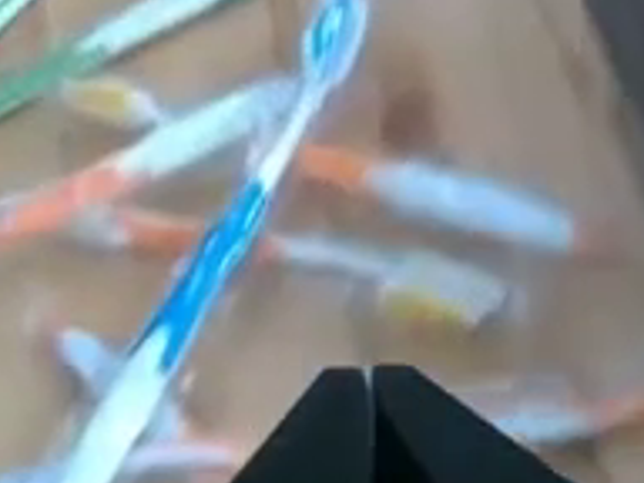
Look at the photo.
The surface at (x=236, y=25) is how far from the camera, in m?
0.360 m

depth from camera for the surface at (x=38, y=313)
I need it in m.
0.331 m

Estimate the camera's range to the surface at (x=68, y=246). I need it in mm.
339 mm

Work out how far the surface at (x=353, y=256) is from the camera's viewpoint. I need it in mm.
297 mm

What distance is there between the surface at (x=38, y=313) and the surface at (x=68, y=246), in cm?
2.3 cm

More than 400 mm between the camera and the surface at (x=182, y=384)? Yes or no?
No

